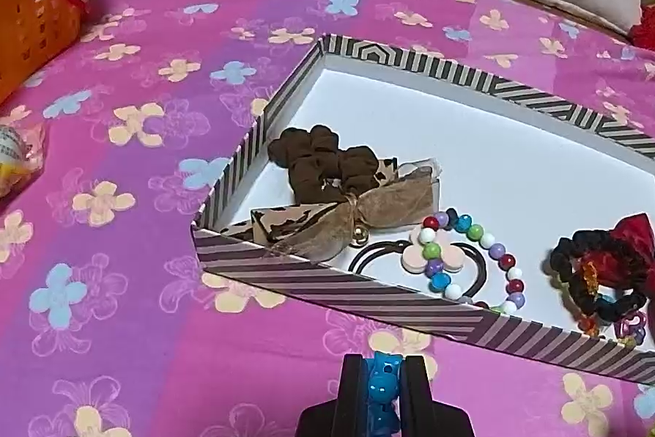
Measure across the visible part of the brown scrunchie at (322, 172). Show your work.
Physical size ≈ 5.6 cm
Edge pixels: (284, 167), (377, 158)
Apparent size = √((377 - 284)² + (167 - 158)²) = 93 px
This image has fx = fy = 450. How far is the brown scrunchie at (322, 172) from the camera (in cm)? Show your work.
Depth = focal length × physical size / apparent size = 450 × 5.6 / 93 = 27.1 cm
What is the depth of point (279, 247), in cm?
20.5
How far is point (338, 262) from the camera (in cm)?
24.5
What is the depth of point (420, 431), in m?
0.087
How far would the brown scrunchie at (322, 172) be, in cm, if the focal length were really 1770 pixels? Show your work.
Depth = focal length × physical size / apparent size = 1770 × 5.6 / 93 = 106.6 cm
